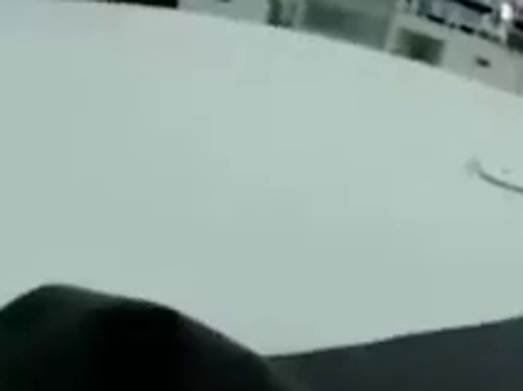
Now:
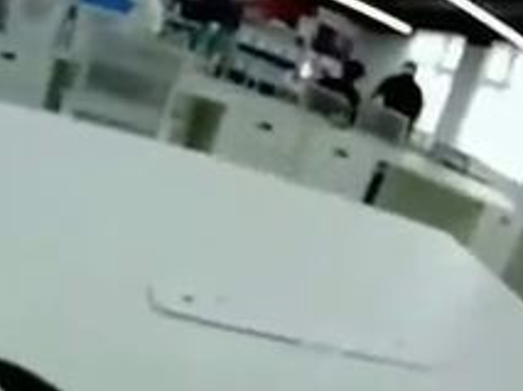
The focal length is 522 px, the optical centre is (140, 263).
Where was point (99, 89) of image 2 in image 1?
[318, 29]
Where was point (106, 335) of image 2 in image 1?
[456, 189]
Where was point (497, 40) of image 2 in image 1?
out of view
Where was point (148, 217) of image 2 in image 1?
[439, 110]
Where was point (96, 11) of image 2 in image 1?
out of view
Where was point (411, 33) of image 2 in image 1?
out of view
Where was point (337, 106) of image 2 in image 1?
out of view
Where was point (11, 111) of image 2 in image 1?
[267, 28]
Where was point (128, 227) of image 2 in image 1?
[427, 115]
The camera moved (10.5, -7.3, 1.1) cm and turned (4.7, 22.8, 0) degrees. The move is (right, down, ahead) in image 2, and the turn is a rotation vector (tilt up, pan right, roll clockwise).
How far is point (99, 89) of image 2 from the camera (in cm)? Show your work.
Match in image 1: (318, 29)
Lens distortion: too large to triangulate
Depth by eye ≈ 230.5 cm
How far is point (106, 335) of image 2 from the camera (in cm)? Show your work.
Match in image 1: (456, 189)
Lens distortion: too large to triangulate
Depth by eye ≈ 36.6 cm
